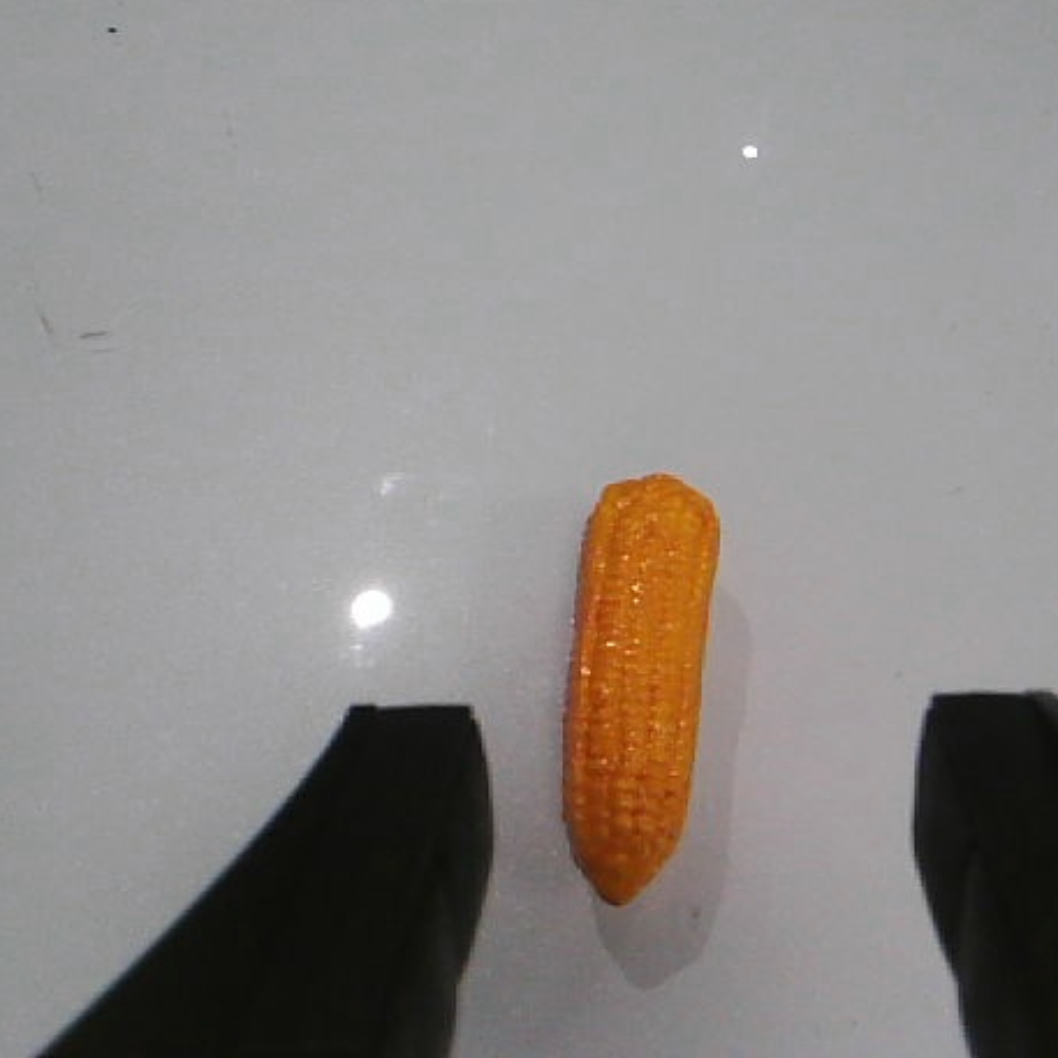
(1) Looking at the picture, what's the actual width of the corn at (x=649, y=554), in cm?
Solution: 4.0 cm.
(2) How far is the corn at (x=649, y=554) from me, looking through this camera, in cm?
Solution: 36.5 cm.
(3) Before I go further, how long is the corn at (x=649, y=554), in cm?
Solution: 13.5 cm.
